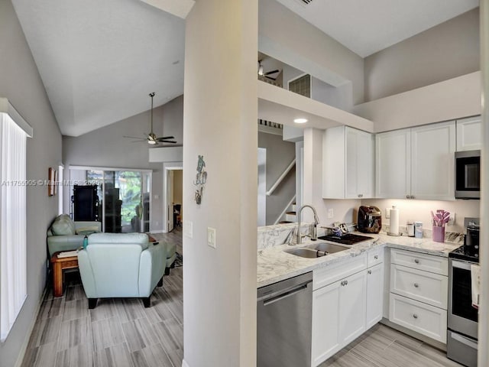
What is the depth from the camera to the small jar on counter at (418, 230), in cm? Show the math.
Edge pixels: (418, 221), (419, 238)
Real size across the line of sight ≈ 20.5 cm
Size in the image = √((419 - 418)² + (238 - 221)²) = 17 px
Focal length ≈ 240 px
Distance from the camera = focal length × real size / size in the image = 240 × 20.5 / 17 = 289.4 cm
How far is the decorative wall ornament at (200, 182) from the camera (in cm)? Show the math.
Edge pixels: (203, 156), (197, 204)
Real size across the line of sight ≈ 36.7 cm
Size in the image = √((203 - 197)² + (204 - 156)²) = 48 px
Distance from the camera = focal length × real size / size in the image = 240 × 36.7 / 48 = 183.5 cm
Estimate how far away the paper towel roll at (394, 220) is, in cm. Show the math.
Edge pixels: (394, 205), (394, 235)
Real size across the line of sight ≈ 38.6 cm
Size in the image = 235 - 205 = 30 px
Distance from the camera = focal length × real size / size in the image = 240 × 38.6 / 30 = 308.8 cm
